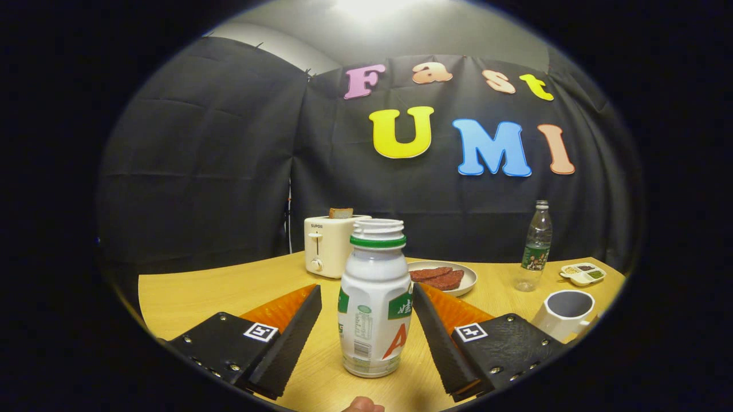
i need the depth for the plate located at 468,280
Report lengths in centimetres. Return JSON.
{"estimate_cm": 34.1}
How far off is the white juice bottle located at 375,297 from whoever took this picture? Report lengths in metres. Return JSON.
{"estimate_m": 0.106}
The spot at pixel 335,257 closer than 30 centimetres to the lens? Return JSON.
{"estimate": false}
